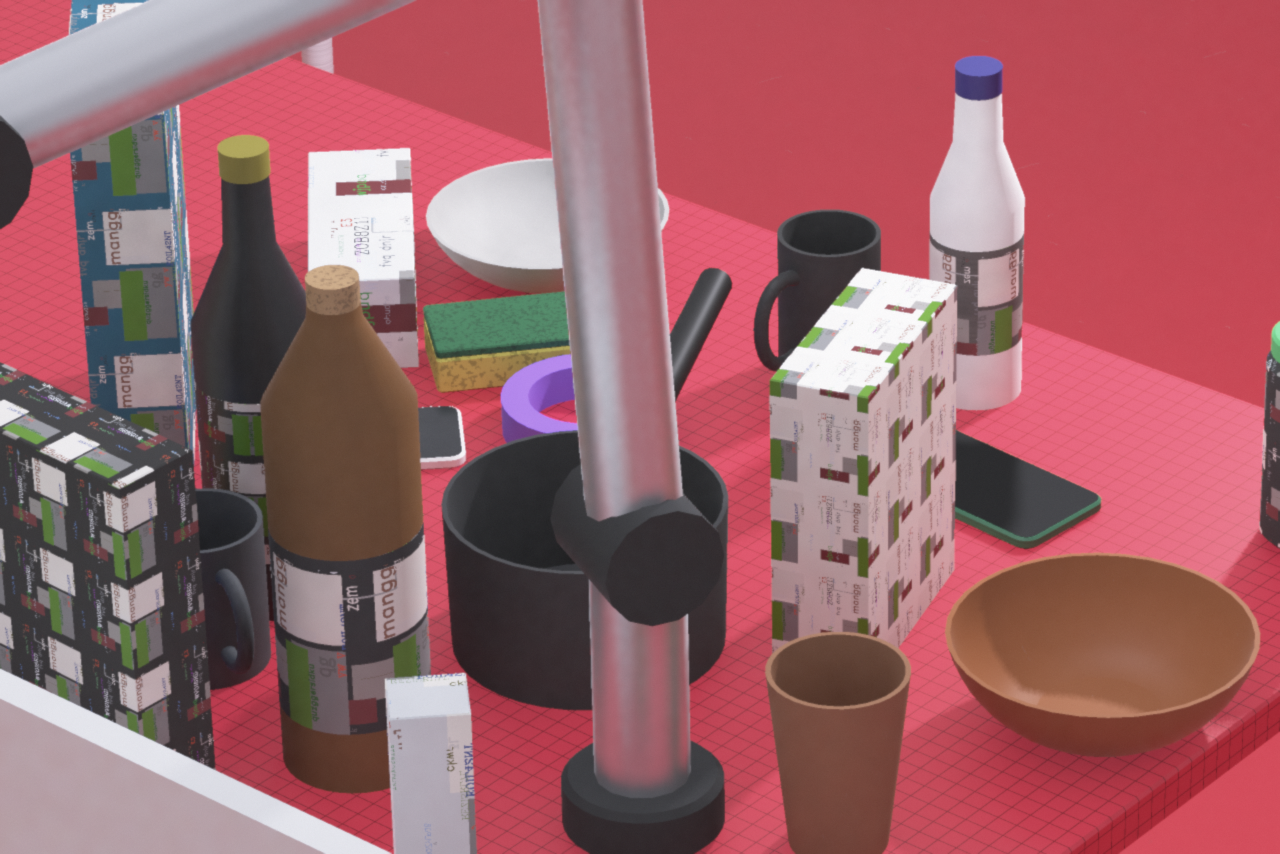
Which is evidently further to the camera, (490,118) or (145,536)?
(490,118)

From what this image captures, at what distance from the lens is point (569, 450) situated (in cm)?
315.4

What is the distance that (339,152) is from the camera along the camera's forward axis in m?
3.552

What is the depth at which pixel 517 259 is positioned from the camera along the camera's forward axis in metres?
3.545

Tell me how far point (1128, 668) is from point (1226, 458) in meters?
0.270

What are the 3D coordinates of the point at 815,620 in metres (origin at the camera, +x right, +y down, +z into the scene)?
(0.103, 0.114, 3.056)

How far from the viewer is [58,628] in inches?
112.99

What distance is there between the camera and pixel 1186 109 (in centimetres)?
545.9

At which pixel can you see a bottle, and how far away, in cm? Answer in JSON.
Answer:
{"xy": [981, 240], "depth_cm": 329.7}

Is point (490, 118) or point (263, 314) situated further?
point (490, 118)

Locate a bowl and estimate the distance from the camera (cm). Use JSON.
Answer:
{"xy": [1102, 650], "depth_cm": 307.8}

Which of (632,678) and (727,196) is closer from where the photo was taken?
(632,678)

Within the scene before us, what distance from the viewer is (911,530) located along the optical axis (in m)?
3.087

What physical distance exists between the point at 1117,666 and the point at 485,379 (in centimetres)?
52.7

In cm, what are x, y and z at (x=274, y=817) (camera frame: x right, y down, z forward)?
(-18.1, 19.4, 258.0)

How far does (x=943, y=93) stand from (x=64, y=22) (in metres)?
1.770

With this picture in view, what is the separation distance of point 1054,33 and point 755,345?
2348 millimetres

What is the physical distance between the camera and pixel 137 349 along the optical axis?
320.1 centimetres

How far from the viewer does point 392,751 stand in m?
2.711
